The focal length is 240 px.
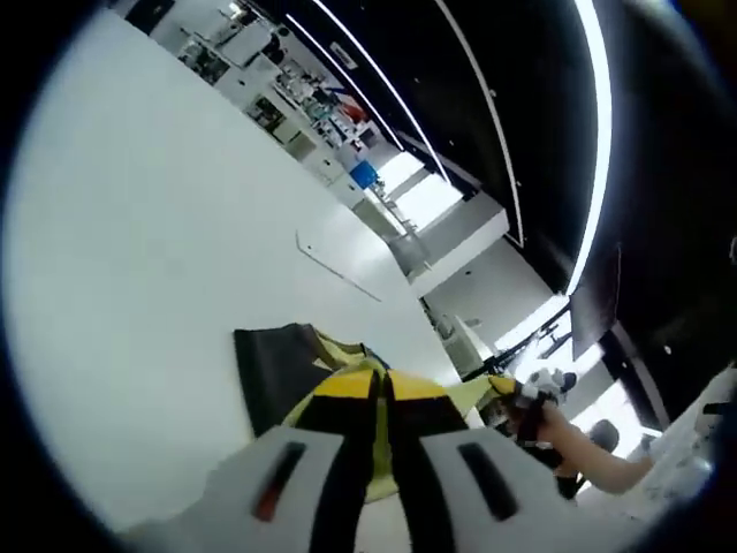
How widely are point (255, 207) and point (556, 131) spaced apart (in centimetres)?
309.8

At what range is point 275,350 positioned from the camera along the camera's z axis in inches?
9.01

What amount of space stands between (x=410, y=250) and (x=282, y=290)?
2952 millimetres

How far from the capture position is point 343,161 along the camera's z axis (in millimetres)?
2766

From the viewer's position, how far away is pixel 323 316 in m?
0.373

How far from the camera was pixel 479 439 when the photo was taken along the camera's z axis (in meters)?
0.056

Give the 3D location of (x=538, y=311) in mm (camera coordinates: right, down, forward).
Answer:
(3365, 868, 4275)

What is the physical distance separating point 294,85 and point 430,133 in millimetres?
3428

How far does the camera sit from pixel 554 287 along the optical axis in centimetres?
424.2

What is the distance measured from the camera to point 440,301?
5.492m

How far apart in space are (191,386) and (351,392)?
0.143m

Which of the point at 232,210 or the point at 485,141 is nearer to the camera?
the point at 232,210

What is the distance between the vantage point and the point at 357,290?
1.867 feet

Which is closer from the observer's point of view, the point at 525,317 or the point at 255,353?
the point at 255,353

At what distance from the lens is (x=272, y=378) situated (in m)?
0.200

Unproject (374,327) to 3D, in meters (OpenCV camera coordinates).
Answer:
(-0.009, 0.123, 0.513)

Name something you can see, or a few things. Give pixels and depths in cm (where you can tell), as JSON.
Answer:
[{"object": "garment", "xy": [275, 358], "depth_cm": 22.0}, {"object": "white table", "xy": [139, 232]}, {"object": "blue bin", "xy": [364, 175], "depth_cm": 265.4}]

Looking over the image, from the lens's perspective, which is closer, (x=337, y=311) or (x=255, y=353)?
(x=255, y=353)
